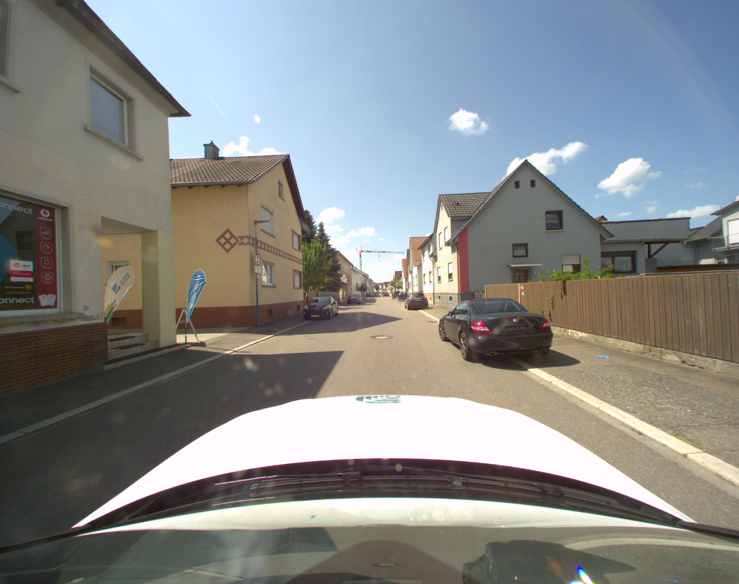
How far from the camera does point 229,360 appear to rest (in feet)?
22.4

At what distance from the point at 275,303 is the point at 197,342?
22.8 feet

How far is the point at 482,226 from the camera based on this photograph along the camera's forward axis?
18.6 metres

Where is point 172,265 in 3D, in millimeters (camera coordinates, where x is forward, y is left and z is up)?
(8021, 5849, 728)

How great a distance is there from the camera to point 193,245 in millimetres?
12549

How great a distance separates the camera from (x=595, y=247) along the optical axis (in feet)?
58.9

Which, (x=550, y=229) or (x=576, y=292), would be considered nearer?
(x=576, y=292)

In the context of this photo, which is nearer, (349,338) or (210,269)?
(349,338)

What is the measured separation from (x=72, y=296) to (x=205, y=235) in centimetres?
779

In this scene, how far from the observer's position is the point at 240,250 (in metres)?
12.2

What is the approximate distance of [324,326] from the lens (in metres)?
13.1

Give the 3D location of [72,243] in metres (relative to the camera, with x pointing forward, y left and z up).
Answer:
(5.42, 5.92, 0.90)

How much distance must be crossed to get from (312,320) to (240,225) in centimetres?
664

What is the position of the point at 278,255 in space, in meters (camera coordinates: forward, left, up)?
(16.47, 5.73, 2.05)

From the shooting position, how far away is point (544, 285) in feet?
29.8

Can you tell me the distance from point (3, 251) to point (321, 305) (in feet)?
40.3

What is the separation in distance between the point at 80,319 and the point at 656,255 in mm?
32775

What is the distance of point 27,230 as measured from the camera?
7.68 metres

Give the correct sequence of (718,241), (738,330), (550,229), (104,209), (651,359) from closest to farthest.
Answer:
(738,330) < (651,359) < (104,209) < (550,229) < (718,241)

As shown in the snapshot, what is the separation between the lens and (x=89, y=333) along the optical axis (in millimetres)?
5624

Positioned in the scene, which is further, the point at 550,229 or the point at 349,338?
the point at 550,229

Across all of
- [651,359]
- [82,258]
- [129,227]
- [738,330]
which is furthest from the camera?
[129,227]

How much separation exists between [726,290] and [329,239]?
109 ft
